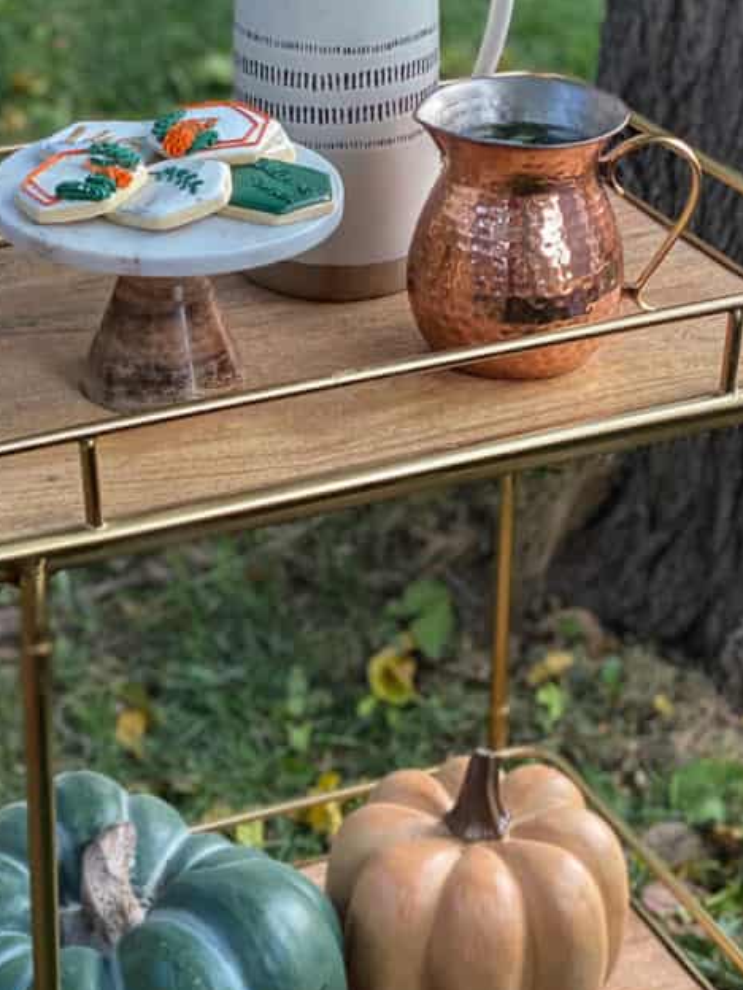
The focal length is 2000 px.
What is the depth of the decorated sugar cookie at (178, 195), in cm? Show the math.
Opposite edges: (107, 216), (233, 184)
Actual size ≈ 7.7 cm
Size in the image = √((233 − 107)² + (216 − 184)²) = 130 px
Distance from the camera = focal length × actual size / size in the image = 2000 × 7.7 / 130 = 118.5 cm
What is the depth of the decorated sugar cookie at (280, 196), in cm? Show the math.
Opposite edges: (231, 186), (334, 199)
Actual size ≈ 6.3 cm
Size in the image = √((334 − 231)² + (199 − 186)²) = 104 px
Distance from the camera = focal length × actual size / size in the image = 2000 × 6.3 / 104 = 121.2 cm
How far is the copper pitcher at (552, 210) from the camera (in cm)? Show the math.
Opposite edges: (552, 74), (552, 378)
Actual size ≈ 19.0 cm
Size in the image = 378 − 74 = 304 px
Distance from the camera = focal length × actual size / size in the image = 2000 × 19.0 / 304 = 125.0 cm
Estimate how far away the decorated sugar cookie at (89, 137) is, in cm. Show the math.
Opposite edges: (43, 140), (148, 142)
Actual size ≈ 6.9 cm
Size in the image = √((148 − 43)² + (142 − 140)²) = 105 px
Distance from the camera = focal length × actual size / size in the image = 2000 × 6.9 / 105 = 131.4 cm
